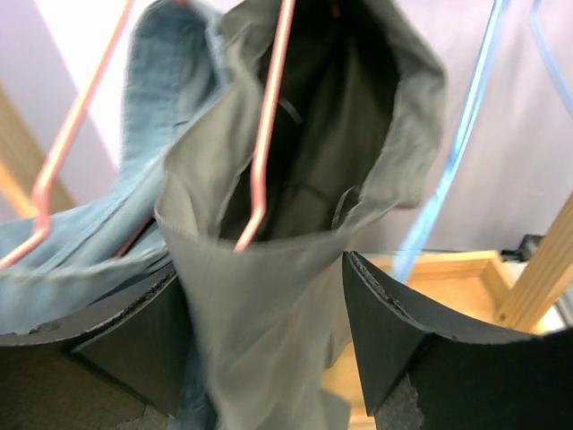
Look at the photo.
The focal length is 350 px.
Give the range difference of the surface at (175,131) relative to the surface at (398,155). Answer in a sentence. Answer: The offset in depth of the surface at (175,131) relative to the surface at (398,155) is 4.7 centimeters.
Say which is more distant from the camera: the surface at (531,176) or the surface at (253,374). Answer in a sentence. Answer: Between the surface at (253,374) and the surface at (531,176), the one that lies farther from the camera is the surface at (531,176).
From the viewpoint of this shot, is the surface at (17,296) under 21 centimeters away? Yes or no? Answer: Yes.
